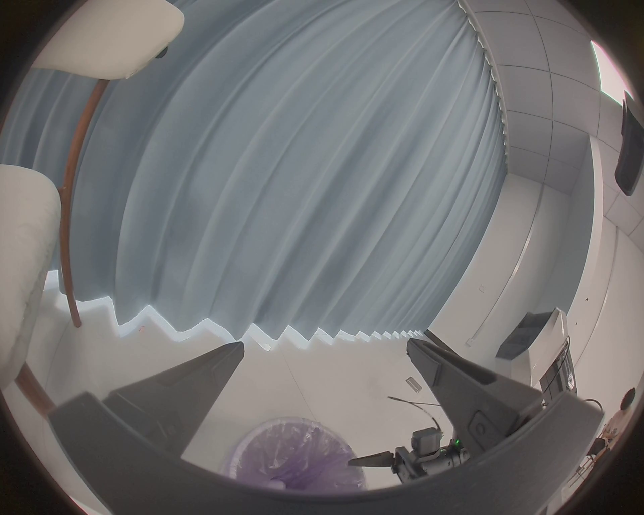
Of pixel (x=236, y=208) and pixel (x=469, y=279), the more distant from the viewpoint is pixel (x=469, y=279).
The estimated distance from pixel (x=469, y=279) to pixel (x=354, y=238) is 2161 millimeters.
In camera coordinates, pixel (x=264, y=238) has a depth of 509 millimeters.
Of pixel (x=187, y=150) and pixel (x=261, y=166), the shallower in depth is pixel (x=187, y=150).
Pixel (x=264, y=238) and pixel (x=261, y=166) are 210 millimeters apart.
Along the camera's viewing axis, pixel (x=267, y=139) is 394 millimeters out.
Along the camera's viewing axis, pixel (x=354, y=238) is 715 millimeters out.
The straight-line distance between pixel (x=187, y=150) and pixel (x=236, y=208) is 202 millimeters.
